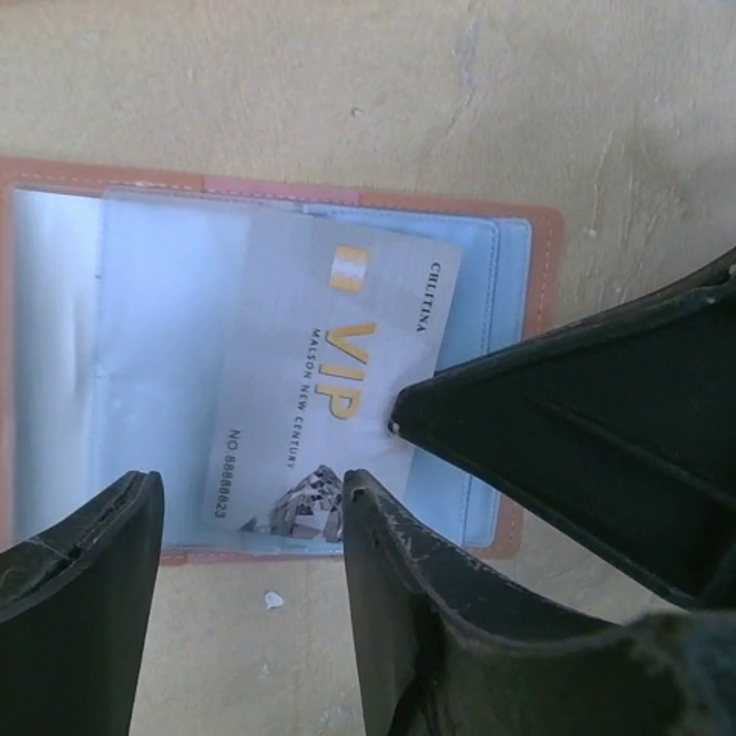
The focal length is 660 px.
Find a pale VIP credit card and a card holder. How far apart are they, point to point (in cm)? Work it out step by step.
Pale VIP credit card: pixel (348, 287), depth ≈ 17.9 cm
Card holder: pixel (14, 382), depth ≈ 16.9 cm
Difference across the image ≈ 9.1 cm
Depth difference = 17.9 - 16.9 = 1.0 cm
Total distance = √(difference across the image² + depth difference²) = √(9.1² + 1.0²) = 9.2 cm
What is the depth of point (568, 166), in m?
0.19
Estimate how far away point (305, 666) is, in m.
0.20
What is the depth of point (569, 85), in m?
0.19
